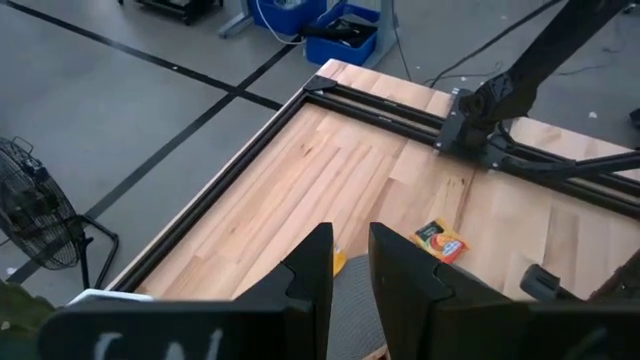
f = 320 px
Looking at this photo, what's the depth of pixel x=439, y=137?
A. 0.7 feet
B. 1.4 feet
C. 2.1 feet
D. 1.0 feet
C.
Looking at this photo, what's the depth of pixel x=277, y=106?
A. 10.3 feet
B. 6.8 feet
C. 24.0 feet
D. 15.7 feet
B.
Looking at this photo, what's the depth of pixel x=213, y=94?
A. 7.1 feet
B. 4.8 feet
A.
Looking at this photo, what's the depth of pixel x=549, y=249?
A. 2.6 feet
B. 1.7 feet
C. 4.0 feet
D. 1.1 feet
B.
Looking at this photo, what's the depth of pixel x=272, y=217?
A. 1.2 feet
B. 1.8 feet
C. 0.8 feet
B.
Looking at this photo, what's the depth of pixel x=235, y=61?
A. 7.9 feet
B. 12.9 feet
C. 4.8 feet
A.
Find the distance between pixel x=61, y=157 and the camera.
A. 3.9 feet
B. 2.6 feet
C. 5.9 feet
C.
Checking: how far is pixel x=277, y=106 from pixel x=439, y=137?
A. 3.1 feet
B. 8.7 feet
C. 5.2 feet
C.
